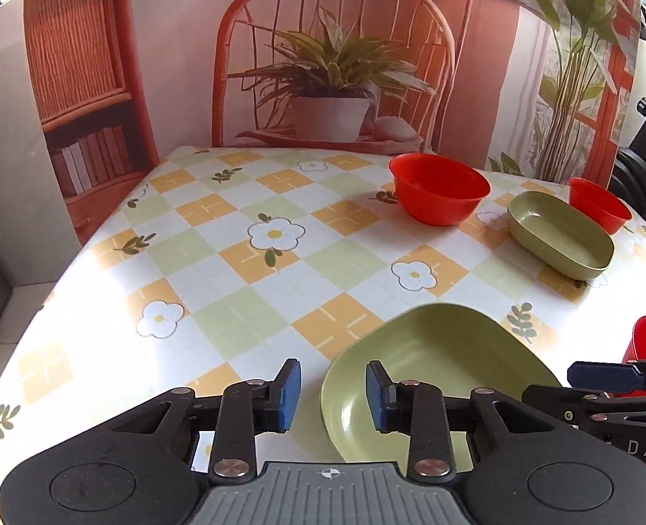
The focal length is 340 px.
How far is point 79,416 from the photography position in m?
0.18

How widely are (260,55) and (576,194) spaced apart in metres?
0.53

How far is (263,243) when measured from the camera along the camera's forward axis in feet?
1.10

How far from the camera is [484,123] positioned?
1.970 ft

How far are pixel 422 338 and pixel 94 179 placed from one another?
647 millimetres

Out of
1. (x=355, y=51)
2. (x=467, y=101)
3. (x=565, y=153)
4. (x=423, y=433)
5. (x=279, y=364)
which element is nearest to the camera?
(x=423, y=433)

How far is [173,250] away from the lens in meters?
0.32

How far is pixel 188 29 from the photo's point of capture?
16.54 inches

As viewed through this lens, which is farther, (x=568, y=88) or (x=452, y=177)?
(x=568, y=88)

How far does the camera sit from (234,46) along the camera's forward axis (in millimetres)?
461

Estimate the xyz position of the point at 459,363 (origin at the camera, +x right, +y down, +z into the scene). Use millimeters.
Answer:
(94, 68, 214)

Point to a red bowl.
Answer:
(441,189)

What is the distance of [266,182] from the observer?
436 millimetres

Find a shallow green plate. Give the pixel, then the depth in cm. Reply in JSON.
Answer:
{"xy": [443, 365], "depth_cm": 21.5}

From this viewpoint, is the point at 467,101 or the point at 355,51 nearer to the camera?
the point at 355,51

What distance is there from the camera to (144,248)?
324 millimetres

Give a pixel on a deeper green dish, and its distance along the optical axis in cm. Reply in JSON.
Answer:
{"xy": [561, 234], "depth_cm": 37.7}

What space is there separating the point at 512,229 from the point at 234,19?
0.50 m

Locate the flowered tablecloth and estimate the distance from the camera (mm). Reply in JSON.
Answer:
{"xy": [255, 251], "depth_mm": 324}

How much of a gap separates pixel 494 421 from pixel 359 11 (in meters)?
0.58

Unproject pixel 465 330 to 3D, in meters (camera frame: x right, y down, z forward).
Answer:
(0.098, 0.046, 0.217)
